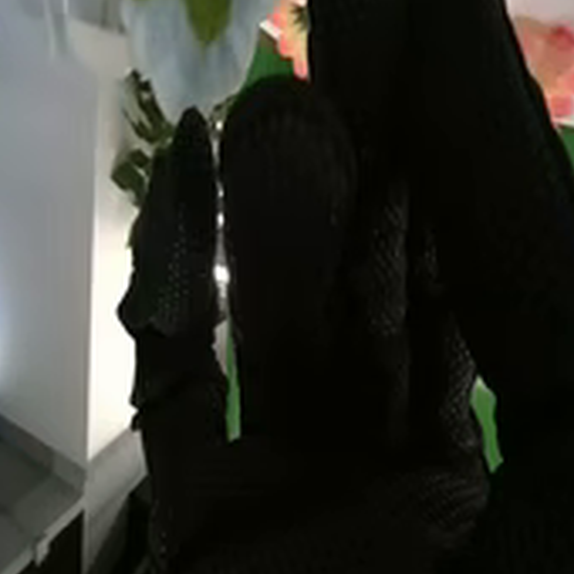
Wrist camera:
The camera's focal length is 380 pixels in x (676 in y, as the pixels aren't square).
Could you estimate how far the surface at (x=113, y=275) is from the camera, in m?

3.141 meters

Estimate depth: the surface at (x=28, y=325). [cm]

317.9 centimeters

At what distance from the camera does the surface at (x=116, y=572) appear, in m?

3.607 meters

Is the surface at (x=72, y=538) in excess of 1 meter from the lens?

yes

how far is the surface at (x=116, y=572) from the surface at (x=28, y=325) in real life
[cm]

143.3 centimeters

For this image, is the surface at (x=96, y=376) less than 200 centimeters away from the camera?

no

